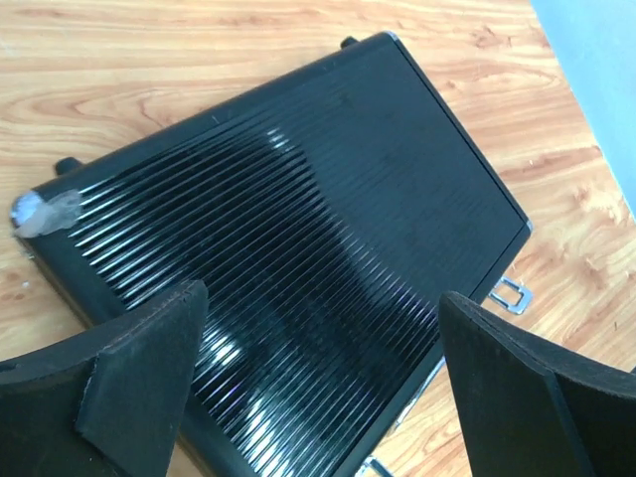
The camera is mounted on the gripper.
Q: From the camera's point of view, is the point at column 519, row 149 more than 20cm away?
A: Yes.
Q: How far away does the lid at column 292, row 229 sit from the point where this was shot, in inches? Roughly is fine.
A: 9in.
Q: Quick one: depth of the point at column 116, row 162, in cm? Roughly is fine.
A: 21cm.
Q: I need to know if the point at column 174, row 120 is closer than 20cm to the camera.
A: No.
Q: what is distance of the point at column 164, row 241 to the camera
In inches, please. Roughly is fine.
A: 8in.
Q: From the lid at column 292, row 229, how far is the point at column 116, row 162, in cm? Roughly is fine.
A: 9cm.
